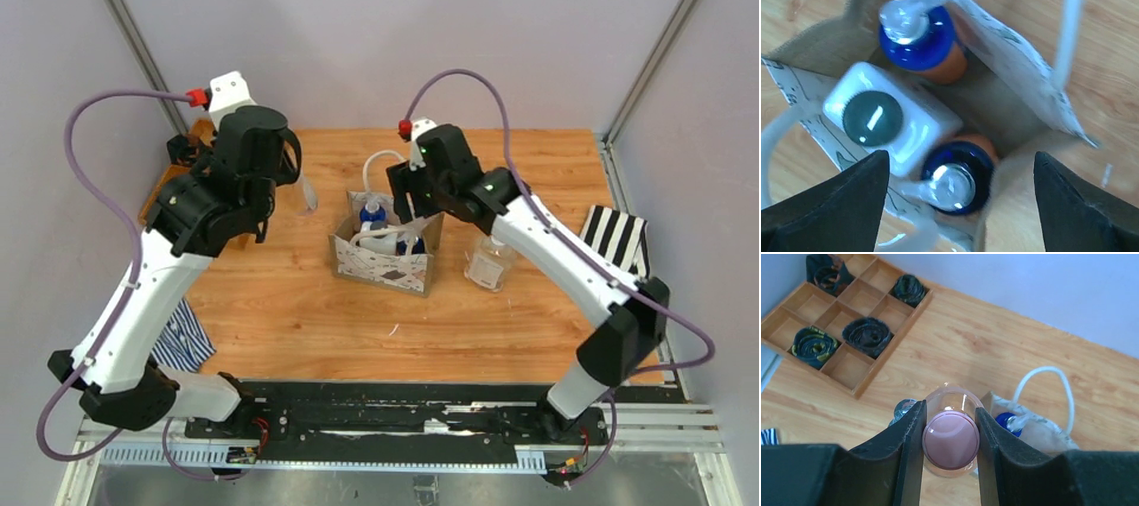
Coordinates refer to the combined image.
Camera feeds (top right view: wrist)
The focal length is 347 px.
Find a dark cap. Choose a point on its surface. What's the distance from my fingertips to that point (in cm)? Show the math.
Where the fingertips would meet: at (960, 159), depth ≈ 14.9 cm
Dark cap: at (884, 121), depth ≈ 21.1 cm
Forward = object depth − fingertip depth = 21.1 − 14.9 = 6.2 cm
Right of the fingertips ≈ -4.9 cm
Down from the fingertips ≈ -1.5 cm
Total distance = √(forward² + right² + down²) = √(6.2² + (-4.9)² + (-1.5)²) = 8.0 cm
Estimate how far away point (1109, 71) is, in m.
0.376
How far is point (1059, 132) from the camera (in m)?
0.299
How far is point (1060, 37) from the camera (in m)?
0.379
